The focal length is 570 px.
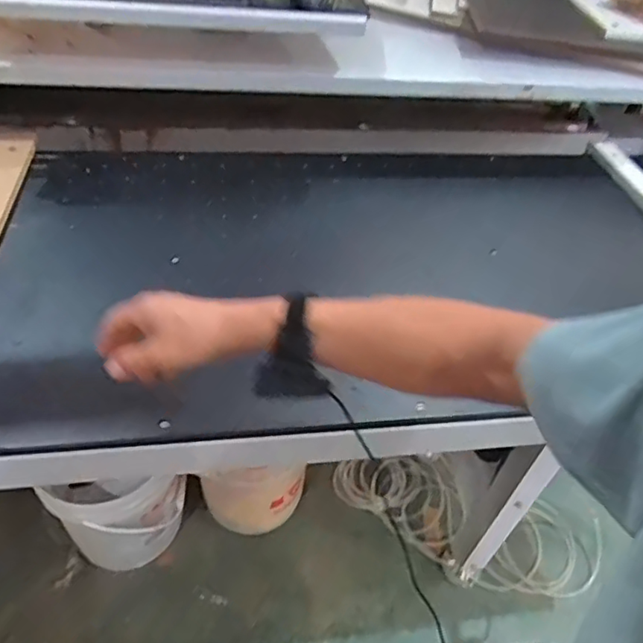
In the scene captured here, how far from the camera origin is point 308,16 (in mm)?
863

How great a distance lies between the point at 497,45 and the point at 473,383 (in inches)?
34.24

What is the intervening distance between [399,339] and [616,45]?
960 mm

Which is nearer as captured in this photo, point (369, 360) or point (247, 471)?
point (369, 360)

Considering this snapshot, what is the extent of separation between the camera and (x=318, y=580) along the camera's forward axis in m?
1.334

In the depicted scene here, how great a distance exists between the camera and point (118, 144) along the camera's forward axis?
121.7 cm

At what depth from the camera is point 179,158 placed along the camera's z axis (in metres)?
0.993

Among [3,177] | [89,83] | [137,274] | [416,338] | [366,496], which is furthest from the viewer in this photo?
[366,496]

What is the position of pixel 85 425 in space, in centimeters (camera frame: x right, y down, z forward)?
(-25.9, 11.4, 62.7)

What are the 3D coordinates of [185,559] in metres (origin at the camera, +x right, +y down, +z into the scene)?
(-0.326, 0.566, 1.379)

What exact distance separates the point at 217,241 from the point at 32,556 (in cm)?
94.4

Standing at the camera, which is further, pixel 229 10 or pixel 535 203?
pixel 535 203

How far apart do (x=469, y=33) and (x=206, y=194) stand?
0.637 meters

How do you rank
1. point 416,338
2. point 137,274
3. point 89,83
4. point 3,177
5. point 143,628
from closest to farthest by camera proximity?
point 416,338 < point 137,274 < point 3,177 < point 89,83 < point 143,628

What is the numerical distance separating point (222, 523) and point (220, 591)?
150 millimetres

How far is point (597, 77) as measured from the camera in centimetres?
105.5

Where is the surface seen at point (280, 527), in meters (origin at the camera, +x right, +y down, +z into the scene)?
(-0.096, 0.482, 1.352)

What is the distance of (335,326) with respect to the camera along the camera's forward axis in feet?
1.597

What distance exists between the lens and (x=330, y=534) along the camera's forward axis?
1.384m

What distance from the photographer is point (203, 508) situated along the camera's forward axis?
1.410 metres

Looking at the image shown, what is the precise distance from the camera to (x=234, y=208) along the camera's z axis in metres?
0.914

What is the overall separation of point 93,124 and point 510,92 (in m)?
0.849

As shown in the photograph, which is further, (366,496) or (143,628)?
(366,496)
